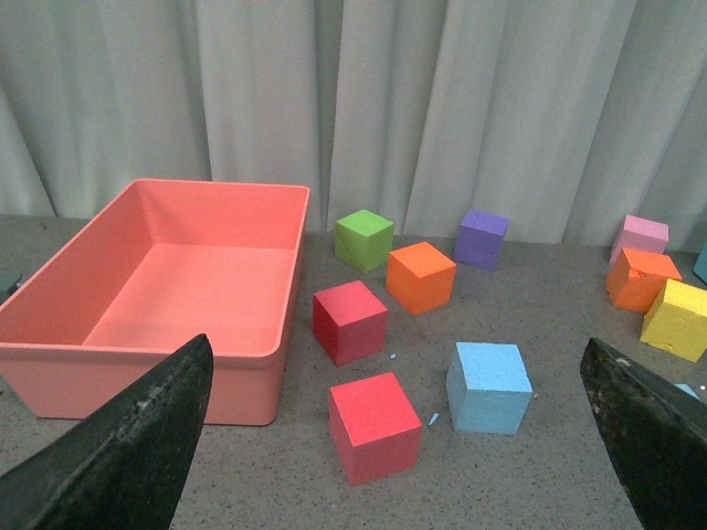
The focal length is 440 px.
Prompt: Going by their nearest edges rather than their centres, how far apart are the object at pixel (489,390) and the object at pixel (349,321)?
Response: 0.08 m

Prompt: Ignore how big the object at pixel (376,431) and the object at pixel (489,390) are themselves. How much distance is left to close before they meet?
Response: 0.05 m

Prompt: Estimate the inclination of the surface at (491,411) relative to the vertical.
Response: 1 degree

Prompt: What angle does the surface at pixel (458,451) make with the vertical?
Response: 90 degrees

